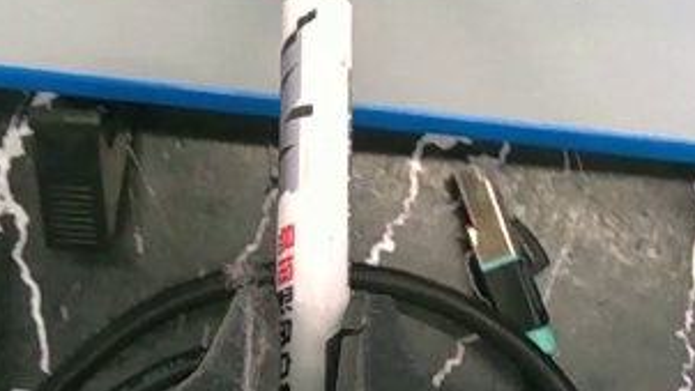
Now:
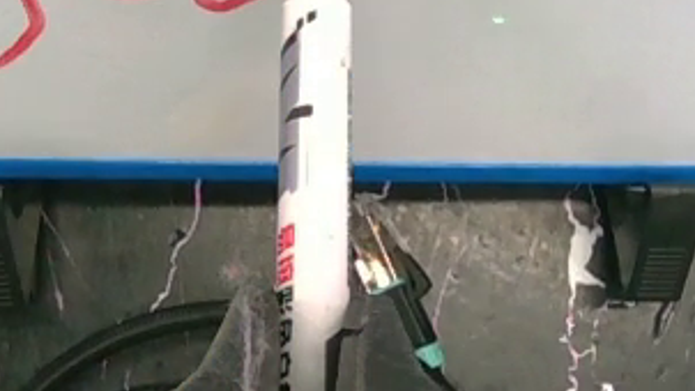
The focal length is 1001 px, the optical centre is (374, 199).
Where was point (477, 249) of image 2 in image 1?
[596, 228]
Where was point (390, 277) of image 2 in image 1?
[504, 250]
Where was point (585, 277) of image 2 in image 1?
out of view
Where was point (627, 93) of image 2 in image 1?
out of view
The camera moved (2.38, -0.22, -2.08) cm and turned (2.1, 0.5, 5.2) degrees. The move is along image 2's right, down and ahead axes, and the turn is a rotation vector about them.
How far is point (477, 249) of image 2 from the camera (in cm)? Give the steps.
Same point in image 1: (596, 228)
Lens distortion: small
With the camera's turn undone = (596, 228) rotated by (-2.1, -0.5, -5.2) degrees = (591, 245)
Shift in x = 591 - 477 = 114 px
Pixels from centre = 591 - 374 = 217 px
Depth = (focal length * move right - pixels from centre * move ahead) / shift = (1001 * 2.38 - 217 * (-2.08)) / 114 = (2382.38 - (-451.36)) / 114 = 2833.74 / 114 = 24.9 cm
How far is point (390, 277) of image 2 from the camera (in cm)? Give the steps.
Same point in image 1: (504, 250)
Lens distortion: small
With the camera's turn undone = (504, 250) rotated by (-2.1, -0.5, -5.2) degrees = (501, 275)
Shift in x = 501 - 390 = 111 px
Pixels from centre = 501 - 374 = 127 px
Depth = (focal length * move right - pixels from centre * move ahead) / shift = (1001 * 2.38 - 127 * (-2.08)) / 111 = (2382.38 - (-264.16)) / 111 = 2646.54 / 111 = 23.8 cm
